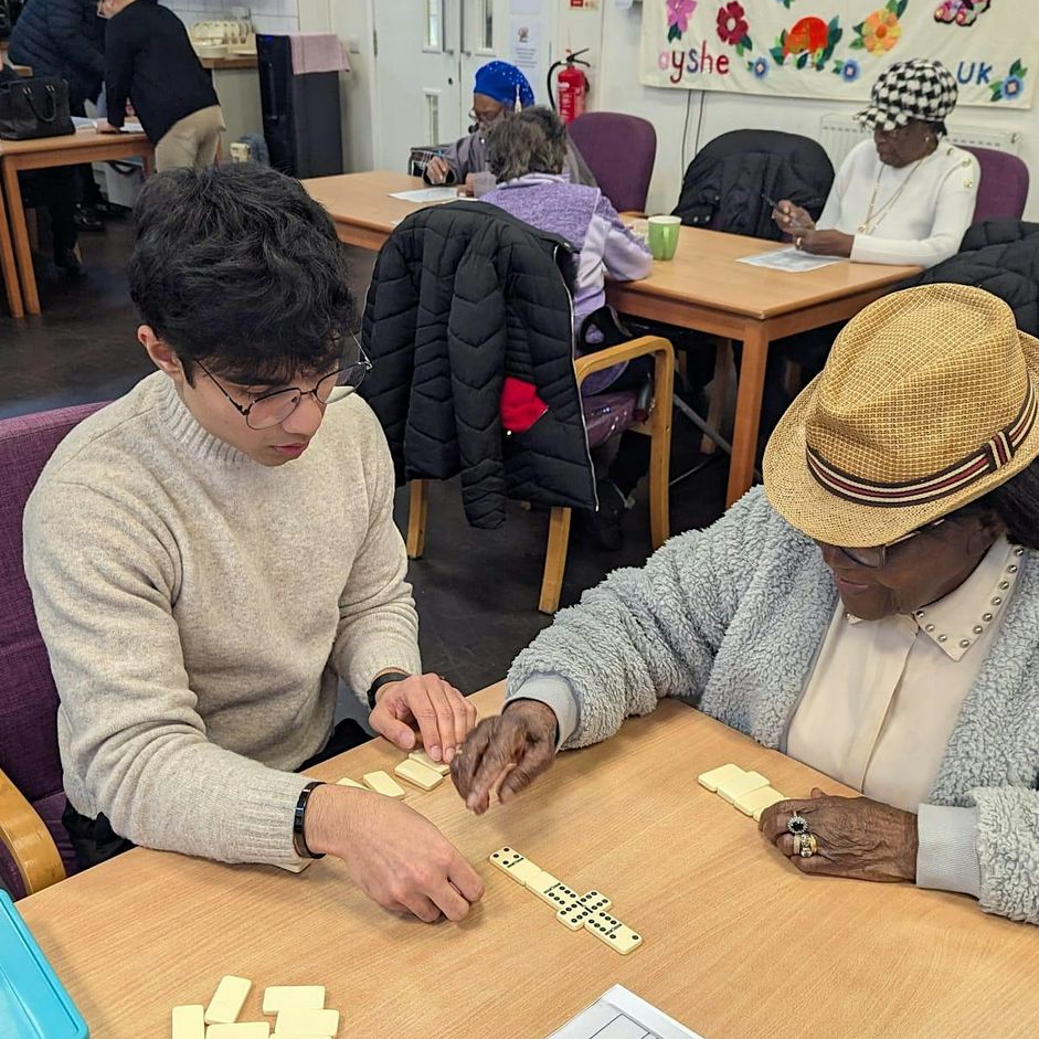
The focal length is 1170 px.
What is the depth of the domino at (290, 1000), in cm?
107.8
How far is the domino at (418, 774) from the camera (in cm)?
142.3
